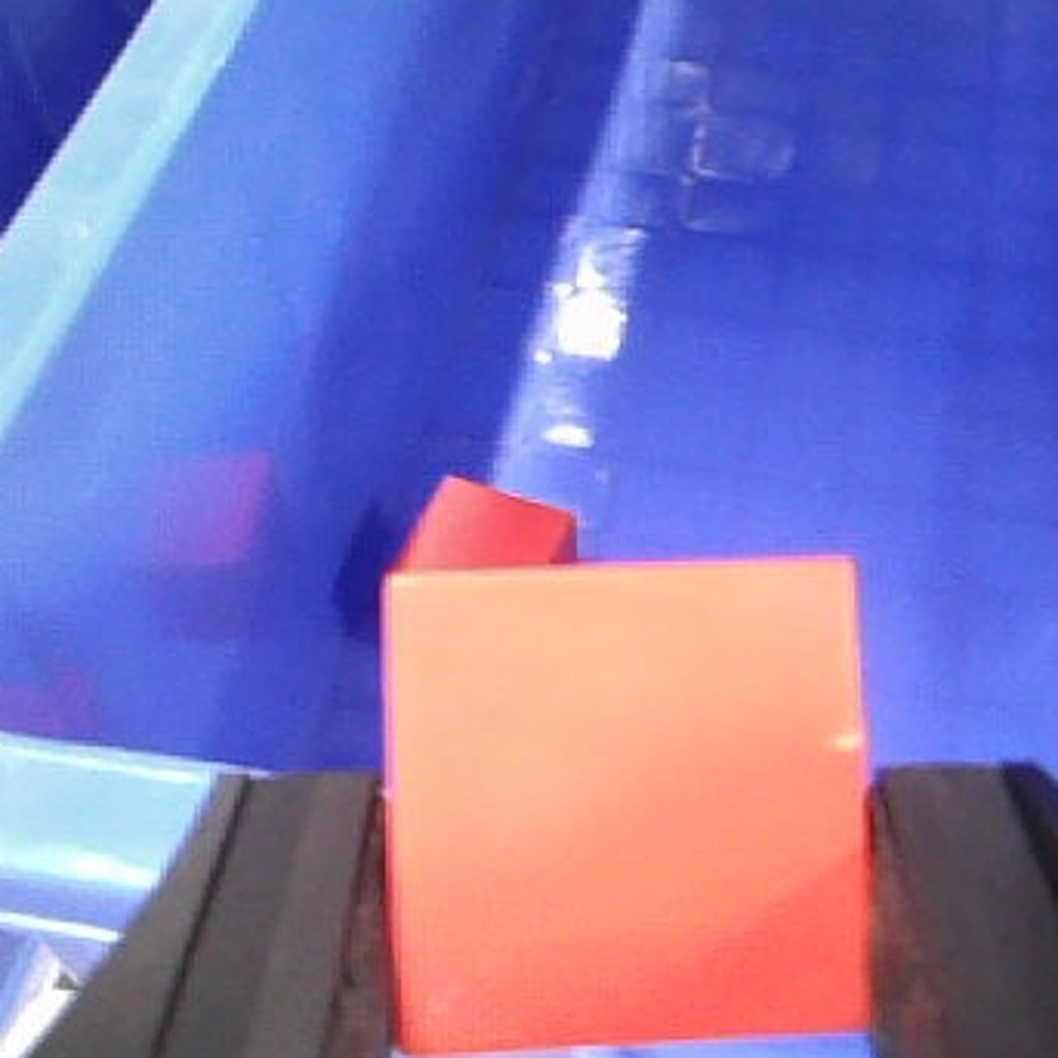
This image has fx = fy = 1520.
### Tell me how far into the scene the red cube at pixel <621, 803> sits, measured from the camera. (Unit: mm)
105 mm, roughly.

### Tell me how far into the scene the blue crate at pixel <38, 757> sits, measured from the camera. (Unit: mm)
190 mm, roughly.

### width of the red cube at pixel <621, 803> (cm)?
Looks like 3.3 cm.

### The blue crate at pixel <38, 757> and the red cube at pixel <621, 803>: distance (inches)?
Looks like 4.4 in.

